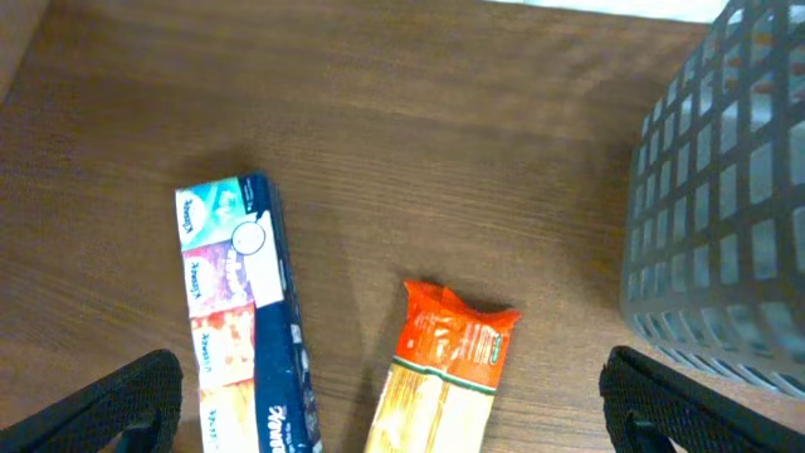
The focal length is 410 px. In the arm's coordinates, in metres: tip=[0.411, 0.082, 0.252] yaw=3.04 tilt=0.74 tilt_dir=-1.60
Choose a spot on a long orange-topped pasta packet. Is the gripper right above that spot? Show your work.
Long orange-topped pasta packet: at (434, 407)
Where the gripper would land: (420, 354)
Gap right in the picture ≈ 0.011 m
Gap up in the picture ≈ -0.038 m
Picture right, in the arm's axes = (cos(yaw), sin(yaw)) = (cos(3.04), sin(3.04)) = (-0.995, 0.101)
Picture up, in the arm's axes = (-sin(yaw), cos(yaw)) = (-0.101, -0.995)
Move = gap right * picture right + gap up * picture up = 0.011 * (-0.995, 0.101) + (-0.038) * (-0.101, -0.995) = (-0.007, 0.039) m
Target = tip + move = (0.411, 0.082) + (-0.007, 0.039) = (0.404, 0.121) m
Distance to move = sqrt((-0.007)^2 + 0.039^2) = 0.040 m
Lined up (within 0.02 m)? 0.040 >= 0.02, so no
